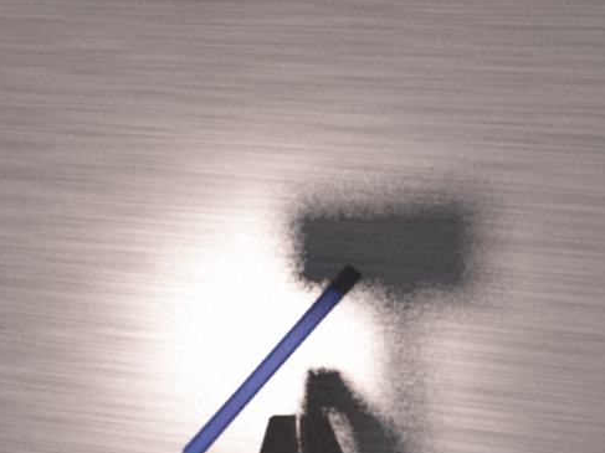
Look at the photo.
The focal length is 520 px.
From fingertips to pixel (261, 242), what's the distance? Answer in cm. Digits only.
9.9
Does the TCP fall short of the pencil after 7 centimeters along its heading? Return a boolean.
False
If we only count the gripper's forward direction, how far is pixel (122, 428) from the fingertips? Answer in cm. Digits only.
5.3
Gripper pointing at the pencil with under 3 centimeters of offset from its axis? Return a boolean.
False
